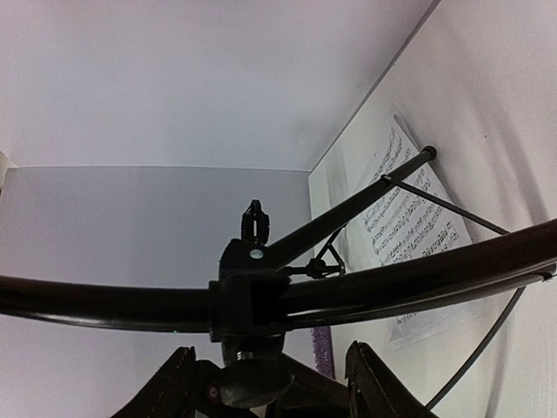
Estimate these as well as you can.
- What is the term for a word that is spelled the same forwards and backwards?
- A palindrome
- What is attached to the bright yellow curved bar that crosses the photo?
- The curved bar that crosses the photo is black, not bright yellow, and a black clamp-like fitting is attached to it.
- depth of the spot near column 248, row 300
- 9 cm
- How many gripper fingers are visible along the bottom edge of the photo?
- Two fingers
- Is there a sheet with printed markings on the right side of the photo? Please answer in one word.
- Yes
